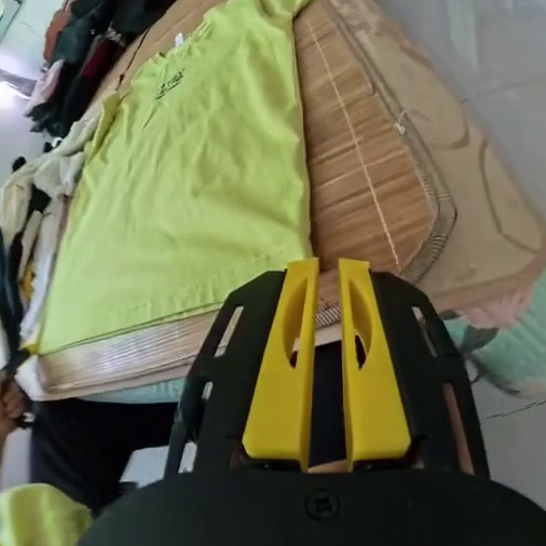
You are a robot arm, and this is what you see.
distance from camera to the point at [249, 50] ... 44.8 cm.
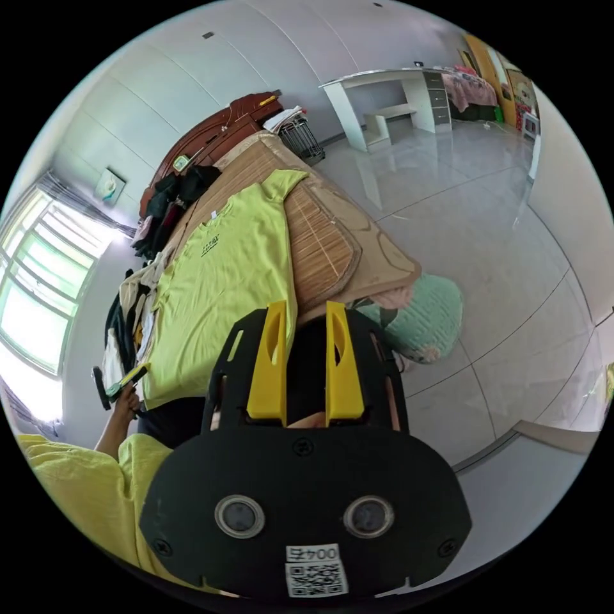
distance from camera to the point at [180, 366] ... 37.4 cm.
